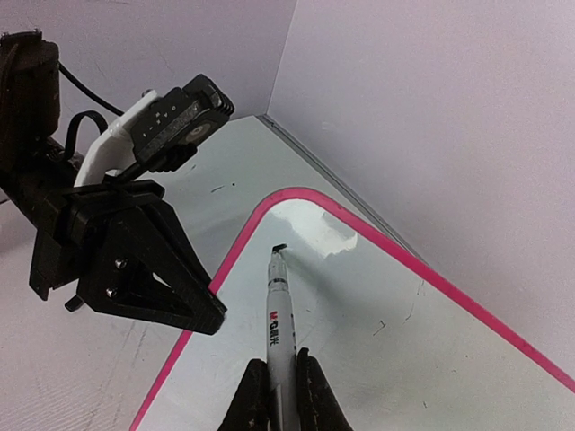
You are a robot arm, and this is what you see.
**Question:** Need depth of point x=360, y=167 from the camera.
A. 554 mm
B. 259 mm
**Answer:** A.

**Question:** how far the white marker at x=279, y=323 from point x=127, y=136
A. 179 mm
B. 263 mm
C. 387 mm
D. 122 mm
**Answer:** D.

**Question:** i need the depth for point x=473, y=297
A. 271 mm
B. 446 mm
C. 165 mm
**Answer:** B.

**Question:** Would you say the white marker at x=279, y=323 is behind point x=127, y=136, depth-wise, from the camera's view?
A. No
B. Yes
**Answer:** A.

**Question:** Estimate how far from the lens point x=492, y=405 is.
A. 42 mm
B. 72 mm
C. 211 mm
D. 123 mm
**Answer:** D.

